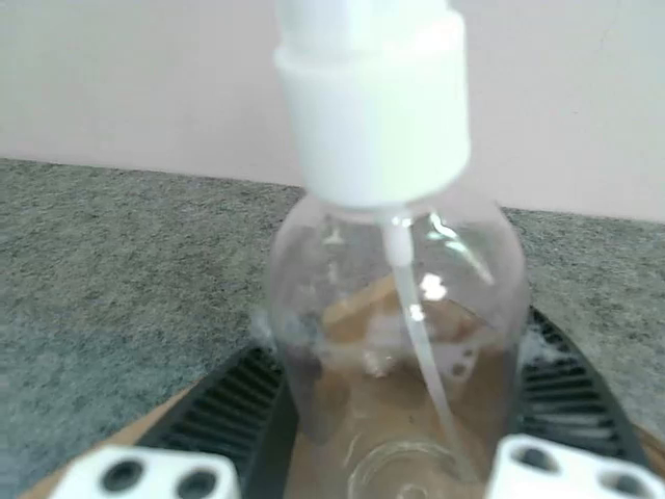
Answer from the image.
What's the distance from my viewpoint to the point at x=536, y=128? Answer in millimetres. 270 millimetres
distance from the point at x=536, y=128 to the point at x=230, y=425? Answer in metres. 0.248 metres
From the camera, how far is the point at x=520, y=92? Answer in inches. 10.2 inches
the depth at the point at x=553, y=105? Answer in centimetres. 26.0 centimetres
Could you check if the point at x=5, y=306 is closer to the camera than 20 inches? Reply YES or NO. YES
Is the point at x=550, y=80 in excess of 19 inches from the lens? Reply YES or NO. NO
